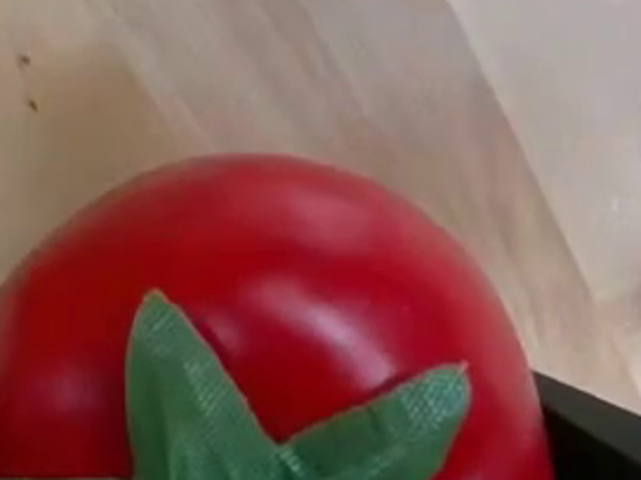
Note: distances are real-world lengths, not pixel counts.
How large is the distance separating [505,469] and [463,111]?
6.2cm

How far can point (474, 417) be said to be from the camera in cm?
7.7

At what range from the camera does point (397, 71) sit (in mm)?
120

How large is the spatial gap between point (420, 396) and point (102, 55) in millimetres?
71

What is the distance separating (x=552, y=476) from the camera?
0.281 ft

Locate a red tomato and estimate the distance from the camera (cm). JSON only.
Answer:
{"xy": [253, 417], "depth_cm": 6.9}

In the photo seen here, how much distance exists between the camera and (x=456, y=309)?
0.265 ft

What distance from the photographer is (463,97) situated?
0.403 feet

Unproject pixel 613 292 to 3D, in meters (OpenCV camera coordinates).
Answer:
(0.047, 0.009, 0.137)

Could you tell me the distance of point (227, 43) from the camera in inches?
4.51

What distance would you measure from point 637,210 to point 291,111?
0.190 feet

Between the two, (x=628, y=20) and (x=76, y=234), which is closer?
(x=76, y=234)

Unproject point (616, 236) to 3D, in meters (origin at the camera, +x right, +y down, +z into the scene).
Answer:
(0.046, 0.000, 0.134)

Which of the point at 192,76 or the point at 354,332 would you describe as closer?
the point at 354,332

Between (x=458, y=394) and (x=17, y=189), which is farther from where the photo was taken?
(x=17, y=189)

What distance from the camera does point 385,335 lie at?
0.07 metres

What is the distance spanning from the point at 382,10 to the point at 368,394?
0.213ft

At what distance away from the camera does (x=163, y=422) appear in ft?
0.22
